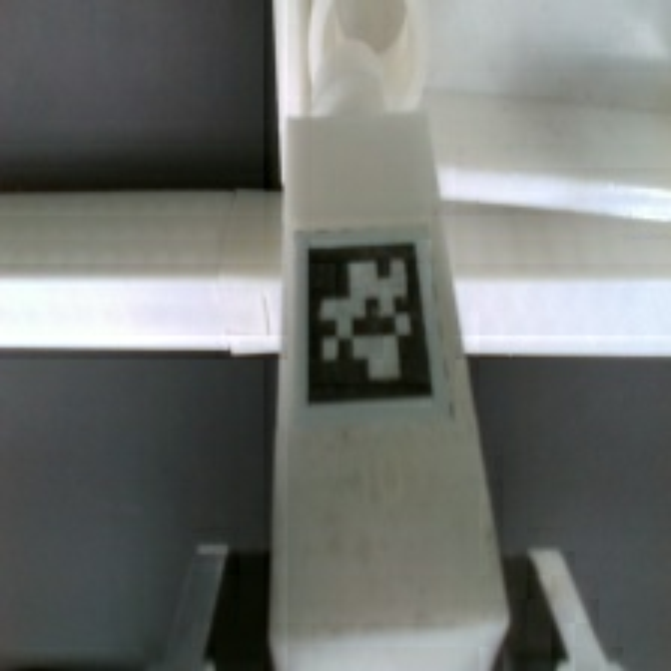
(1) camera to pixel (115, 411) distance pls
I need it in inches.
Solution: 9.7 inches.
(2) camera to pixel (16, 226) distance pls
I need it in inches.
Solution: 7.2 inches.
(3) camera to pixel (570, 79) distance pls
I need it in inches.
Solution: 6.1 inches.
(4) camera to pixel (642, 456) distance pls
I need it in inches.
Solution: 9.3 inches.
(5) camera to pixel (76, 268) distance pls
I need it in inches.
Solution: 6.7 inches.
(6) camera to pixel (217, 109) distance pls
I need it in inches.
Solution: 6.8 inches.
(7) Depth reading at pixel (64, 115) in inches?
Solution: 6.9 inches.
